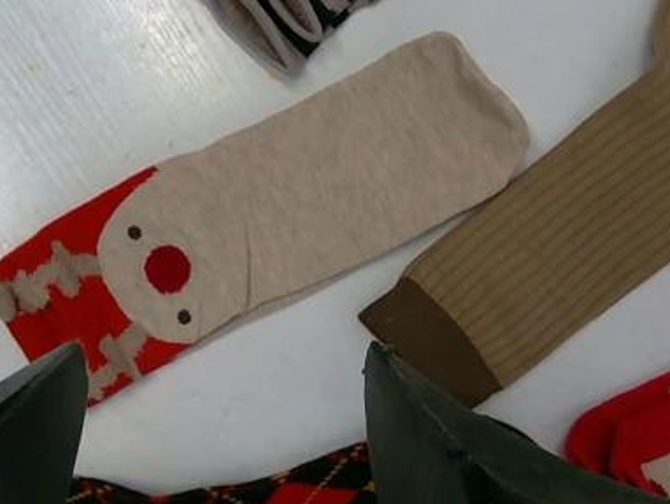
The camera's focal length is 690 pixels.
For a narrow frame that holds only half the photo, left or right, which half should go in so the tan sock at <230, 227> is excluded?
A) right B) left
A

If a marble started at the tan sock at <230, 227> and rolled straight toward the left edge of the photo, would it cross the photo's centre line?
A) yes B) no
B

